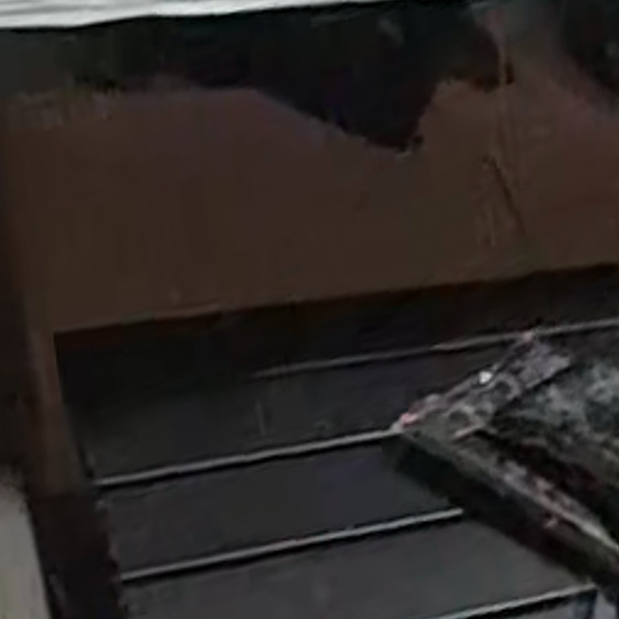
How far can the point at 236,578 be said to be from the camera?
602 mm

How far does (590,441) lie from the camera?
0.619 meters

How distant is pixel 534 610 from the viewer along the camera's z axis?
1.936ft

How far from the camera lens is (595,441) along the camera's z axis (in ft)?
2.027

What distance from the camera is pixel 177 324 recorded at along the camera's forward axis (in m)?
0.733

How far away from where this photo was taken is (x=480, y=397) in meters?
0.662

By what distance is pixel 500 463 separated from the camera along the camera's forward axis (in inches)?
25.10
